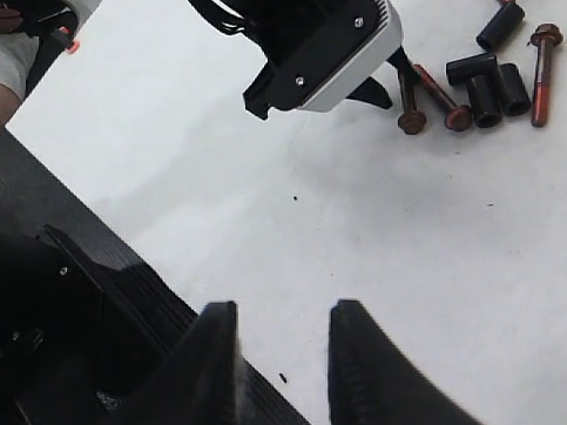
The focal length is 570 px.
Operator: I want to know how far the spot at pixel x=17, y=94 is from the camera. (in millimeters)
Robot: 1238 mm.
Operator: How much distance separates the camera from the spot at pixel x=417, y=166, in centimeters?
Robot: 41.9 cm.
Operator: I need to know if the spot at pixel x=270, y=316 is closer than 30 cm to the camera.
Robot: No.
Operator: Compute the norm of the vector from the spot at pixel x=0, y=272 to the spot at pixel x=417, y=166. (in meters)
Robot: 0.356 m.
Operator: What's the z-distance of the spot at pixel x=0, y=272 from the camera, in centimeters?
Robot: 49.1 cm.
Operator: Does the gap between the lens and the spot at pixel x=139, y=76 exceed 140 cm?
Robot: No.
